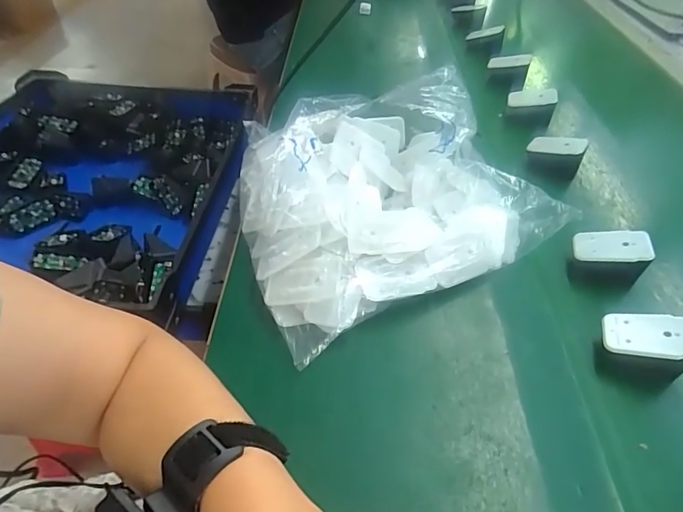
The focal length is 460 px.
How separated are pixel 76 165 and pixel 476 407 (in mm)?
769

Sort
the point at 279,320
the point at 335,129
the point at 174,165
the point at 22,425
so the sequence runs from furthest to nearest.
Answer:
the point at 174,165
the point at 335,129
the point at 279,320
the point at 22,425

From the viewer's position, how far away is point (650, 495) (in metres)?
0.298

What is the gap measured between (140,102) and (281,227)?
0.613 m

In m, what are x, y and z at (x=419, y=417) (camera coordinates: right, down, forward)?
(0.058, 0.119, 0.338)

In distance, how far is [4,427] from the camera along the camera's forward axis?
26.7cm

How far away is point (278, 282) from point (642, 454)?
30.9 centimetres

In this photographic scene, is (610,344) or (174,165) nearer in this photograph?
(610,344)

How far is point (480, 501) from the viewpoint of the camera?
0.296m

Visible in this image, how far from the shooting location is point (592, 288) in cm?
42.5

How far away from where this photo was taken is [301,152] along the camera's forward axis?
44.6cm

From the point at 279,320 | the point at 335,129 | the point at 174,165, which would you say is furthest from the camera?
the point at 174,165

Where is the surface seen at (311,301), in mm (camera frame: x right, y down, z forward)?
(-24, 37, 384)

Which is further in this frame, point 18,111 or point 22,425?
point 18,111

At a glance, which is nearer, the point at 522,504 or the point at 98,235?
the point at 522,504

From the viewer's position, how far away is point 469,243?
0.415 meters

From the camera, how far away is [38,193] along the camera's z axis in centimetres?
72.9

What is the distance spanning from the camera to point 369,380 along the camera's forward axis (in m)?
0.359

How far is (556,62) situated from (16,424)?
1302 millimetres

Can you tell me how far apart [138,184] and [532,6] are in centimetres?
107.2

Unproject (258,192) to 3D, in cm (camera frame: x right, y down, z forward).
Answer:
(-7.9, -6.1, 45.0)

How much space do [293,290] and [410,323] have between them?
104 mm

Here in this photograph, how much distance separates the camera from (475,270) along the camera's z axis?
0.418 metres
